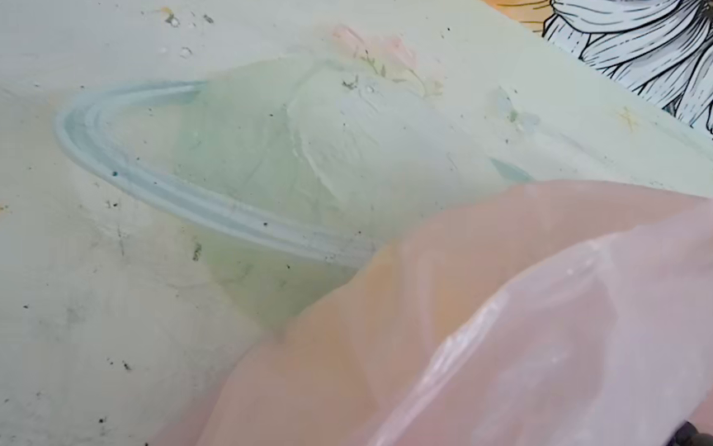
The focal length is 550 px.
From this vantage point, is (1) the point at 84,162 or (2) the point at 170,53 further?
(2) the point at 170,53

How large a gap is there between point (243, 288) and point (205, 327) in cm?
2.4

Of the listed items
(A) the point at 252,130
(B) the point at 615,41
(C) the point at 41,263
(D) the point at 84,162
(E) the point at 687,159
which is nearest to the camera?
(C) the point at 41,263

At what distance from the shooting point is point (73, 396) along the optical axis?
200 mm

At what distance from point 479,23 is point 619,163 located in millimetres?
157

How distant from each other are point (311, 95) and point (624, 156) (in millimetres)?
269

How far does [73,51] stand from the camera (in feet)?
0.935

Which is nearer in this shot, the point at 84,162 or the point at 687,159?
the point at 84,162

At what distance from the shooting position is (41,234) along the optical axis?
0.229 meters

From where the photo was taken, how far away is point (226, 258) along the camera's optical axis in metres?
0.250

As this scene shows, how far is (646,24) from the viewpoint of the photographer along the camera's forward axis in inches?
19.50

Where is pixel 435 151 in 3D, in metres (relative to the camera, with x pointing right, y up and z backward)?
(0.051, 0.040, -0.345)

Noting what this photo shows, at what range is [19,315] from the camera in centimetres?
21.0

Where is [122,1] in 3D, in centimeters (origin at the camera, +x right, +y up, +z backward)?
(-11.3, 10.3, -31.6)

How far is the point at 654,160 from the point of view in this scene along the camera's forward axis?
454 mm

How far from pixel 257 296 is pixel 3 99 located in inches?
4.89

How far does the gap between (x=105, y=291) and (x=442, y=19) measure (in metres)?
0.318

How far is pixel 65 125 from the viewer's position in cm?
26.1

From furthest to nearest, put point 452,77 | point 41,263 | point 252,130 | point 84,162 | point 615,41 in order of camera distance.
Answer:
point 615,41, point 452,77, point 252,130, point 84,162, point 41,263

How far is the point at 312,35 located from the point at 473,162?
0.123 m

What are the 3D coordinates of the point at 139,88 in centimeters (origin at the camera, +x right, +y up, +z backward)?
(-9.7, 5.7, -28.7)

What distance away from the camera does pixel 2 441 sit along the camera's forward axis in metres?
0.186
